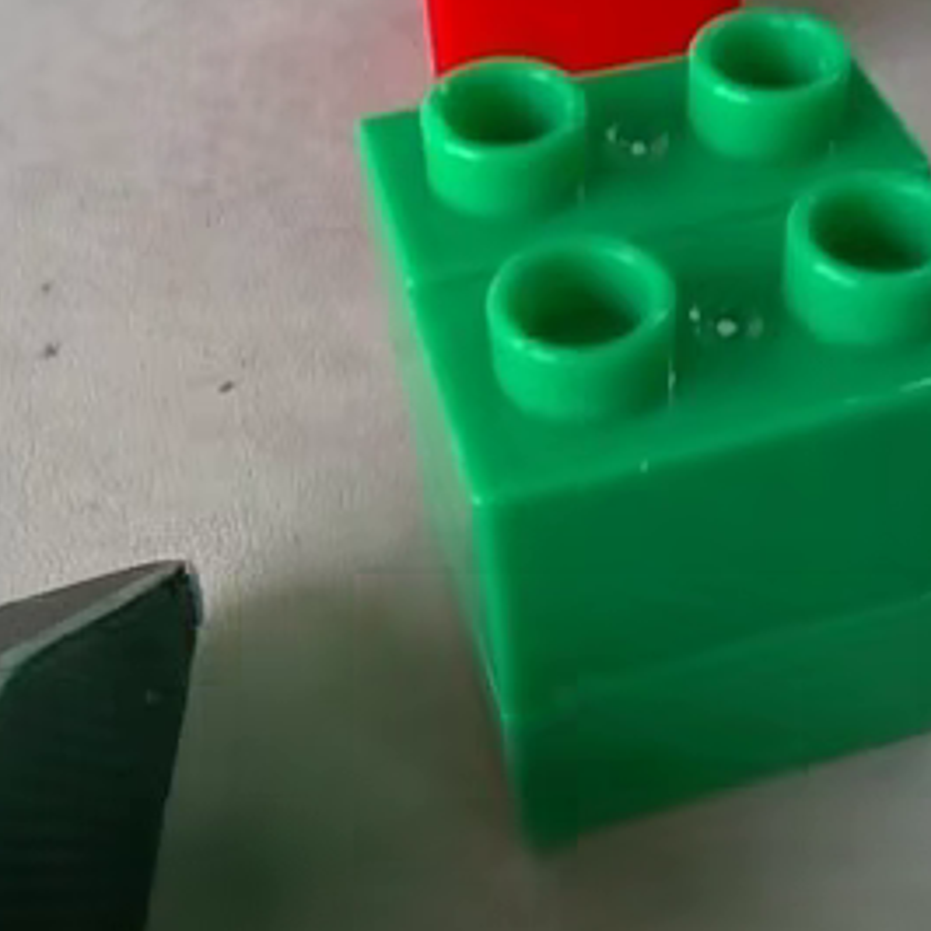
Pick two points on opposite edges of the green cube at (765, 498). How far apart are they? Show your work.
True size ≈ 4.8 cm
Endpoints: (638, 68), (840, 749)
Size in the image = √((840 - 638)² + (749 - 68)²) = 710 px
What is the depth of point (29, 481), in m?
0.112
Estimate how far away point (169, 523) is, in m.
0.110
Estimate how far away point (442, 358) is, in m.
0.076
